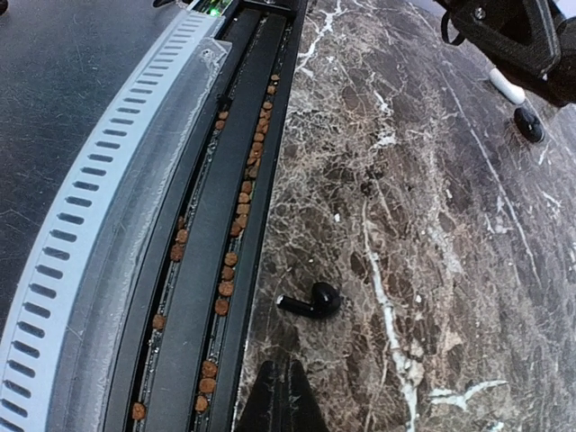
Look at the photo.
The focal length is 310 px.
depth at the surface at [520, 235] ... 217 mm.
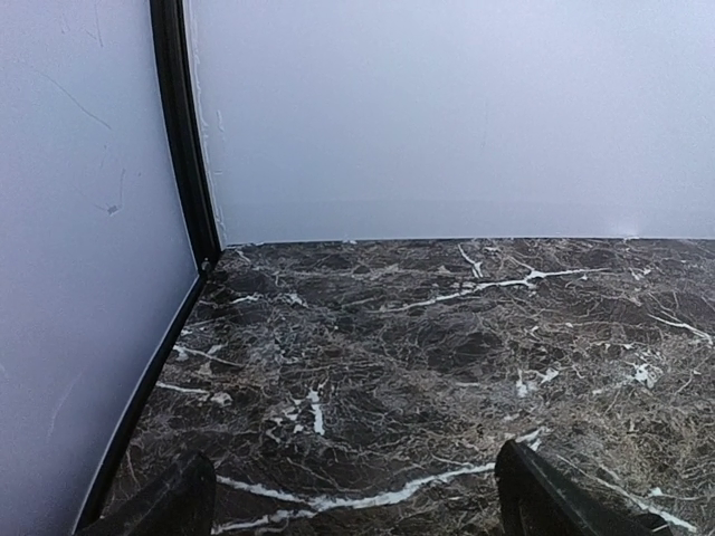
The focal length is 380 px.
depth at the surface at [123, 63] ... 295 mm.
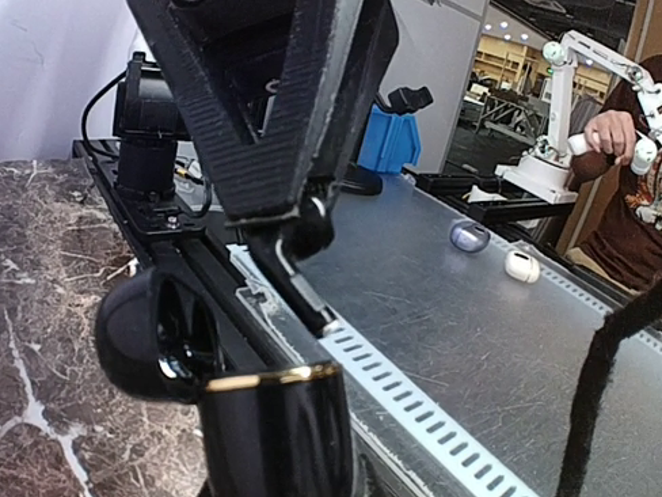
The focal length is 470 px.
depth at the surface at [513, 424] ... 303 mm.
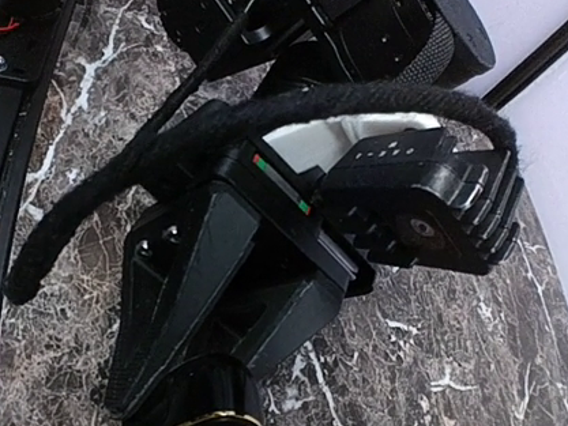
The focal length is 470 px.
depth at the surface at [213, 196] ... 143 mm.
